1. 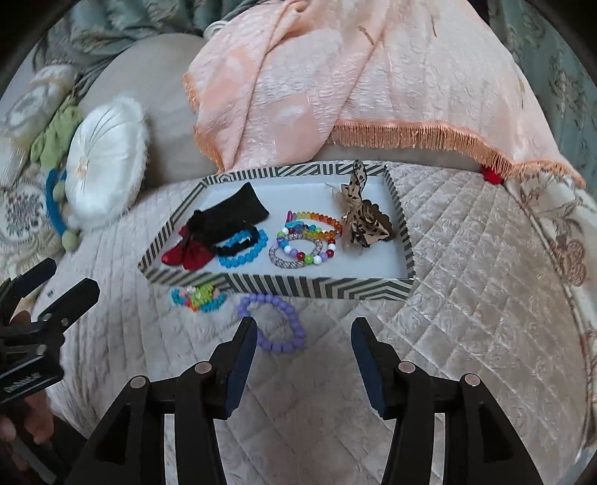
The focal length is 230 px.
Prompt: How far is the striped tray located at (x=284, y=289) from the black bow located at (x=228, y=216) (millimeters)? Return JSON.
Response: {"estimate_mm": 129}

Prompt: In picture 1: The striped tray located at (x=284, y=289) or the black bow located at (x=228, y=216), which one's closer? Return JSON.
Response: {"estimate": "striped tray"}

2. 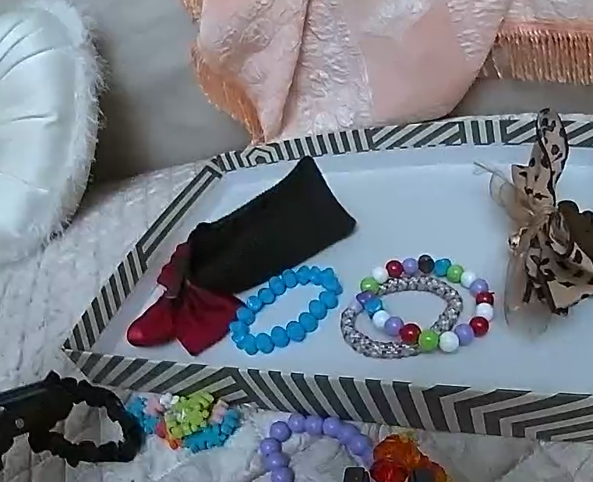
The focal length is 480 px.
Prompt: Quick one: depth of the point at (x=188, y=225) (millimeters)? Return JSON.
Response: {"estimate_mm": 395}

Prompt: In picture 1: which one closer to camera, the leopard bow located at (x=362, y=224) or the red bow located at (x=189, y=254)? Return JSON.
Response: {"estimate": "leopard bow"}

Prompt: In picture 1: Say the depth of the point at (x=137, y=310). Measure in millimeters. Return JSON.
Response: {"estimate_mm": 246}

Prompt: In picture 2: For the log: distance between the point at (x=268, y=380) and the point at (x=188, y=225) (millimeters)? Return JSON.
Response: {"estimate_mm": 223}

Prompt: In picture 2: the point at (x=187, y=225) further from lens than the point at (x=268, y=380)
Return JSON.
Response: {"estimate": true}

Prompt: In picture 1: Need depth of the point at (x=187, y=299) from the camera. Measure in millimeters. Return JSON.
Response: {"estimate_mm": 241}

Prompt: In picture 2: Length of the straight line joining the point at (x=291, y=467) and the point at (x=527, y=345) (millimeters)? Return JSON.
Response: {"estimate_mm": 122}

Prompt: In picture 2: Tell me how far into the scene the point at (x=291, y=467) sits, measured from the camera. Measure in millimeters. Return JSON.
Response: {"estimate_mm": 195}

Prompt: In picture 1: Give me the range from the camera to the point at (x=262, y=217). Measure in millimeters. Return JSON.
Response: {"estimate_mm": 314}

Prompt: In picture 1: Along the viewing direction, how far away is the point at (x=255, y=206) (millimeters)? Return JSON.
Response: {"estimate_mm": 303}

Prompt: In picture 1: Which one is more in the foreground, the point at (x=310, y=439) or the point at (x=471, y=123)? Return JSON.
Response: {"estimate": "point at (x=310, y=439)"}

